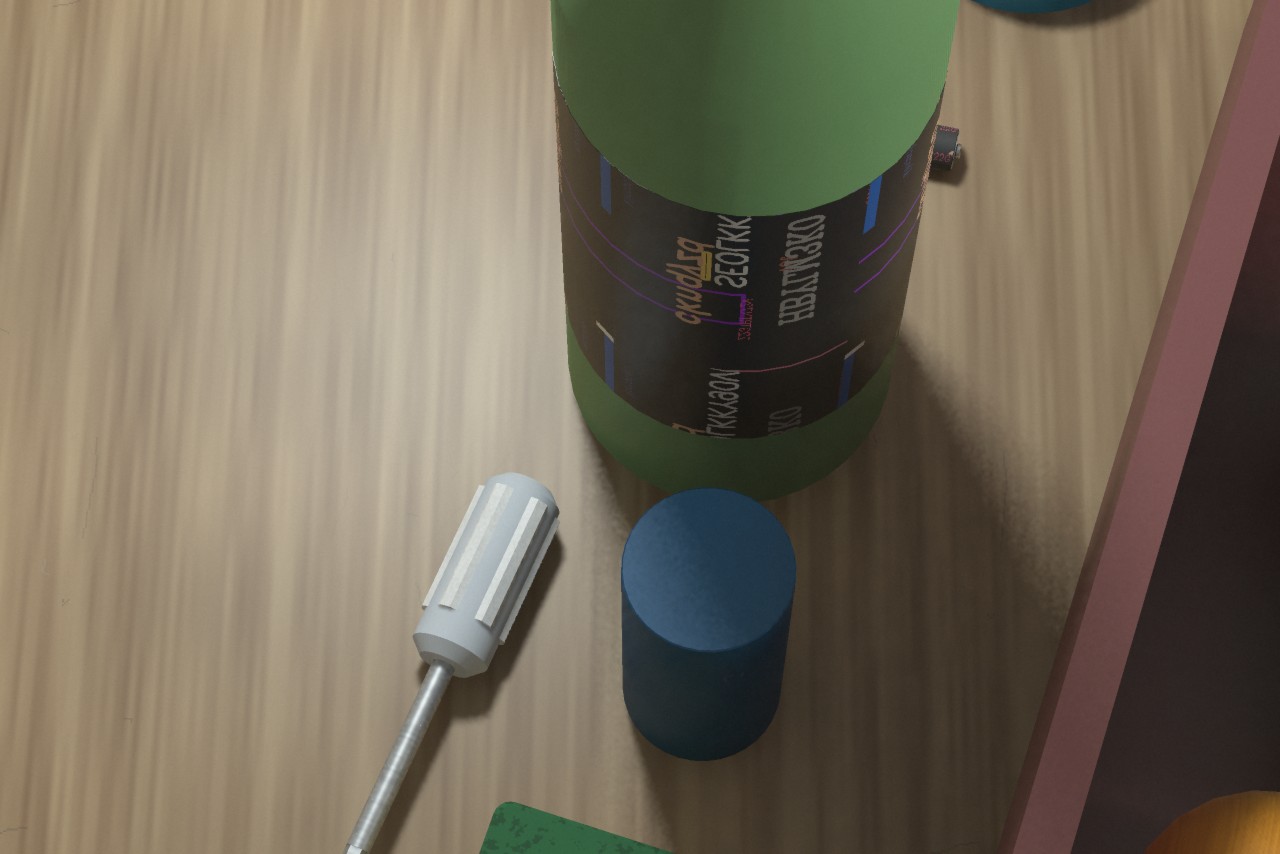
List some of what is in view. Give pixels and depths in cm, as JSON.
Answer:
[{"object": "screwdriver", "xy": [467, 615], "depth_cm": 71.2}]

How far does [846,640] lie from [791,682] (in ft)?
0.053

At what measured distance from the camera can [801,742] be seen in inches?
28.36

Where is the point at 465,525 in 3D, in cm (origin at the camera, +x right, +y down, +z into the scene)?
(-3.9, 2.2, 72.6)

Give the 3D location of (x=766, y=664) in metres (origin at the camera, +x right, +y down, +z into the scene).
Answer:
(0.026, 0.049, 0.671)

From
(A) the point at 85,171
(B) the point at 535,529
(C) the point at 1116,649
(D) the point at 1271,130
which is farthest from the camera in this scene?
(A) the point at 85,171

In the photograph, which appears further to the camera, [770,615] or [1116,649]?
[770,615]

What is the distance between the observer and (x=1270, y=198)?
0.769 meters

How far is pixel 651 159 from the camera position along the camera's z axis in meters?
0.593

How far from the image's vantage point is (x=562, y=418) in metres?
0.750

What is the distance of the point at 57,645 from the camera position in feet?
2.391

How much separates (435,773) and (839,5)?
235 mm

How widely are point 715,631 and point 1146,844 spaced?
12.4cm

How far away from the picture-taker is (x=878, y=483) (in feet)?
2.441

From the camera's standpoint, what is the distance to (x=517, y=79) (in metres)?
0.784

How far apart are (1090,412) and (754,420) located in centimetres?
9.7

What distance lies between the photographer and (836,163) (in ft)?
1.935

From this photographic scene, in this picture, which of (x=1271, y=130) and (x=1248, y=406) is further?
(x=1248, y=406)
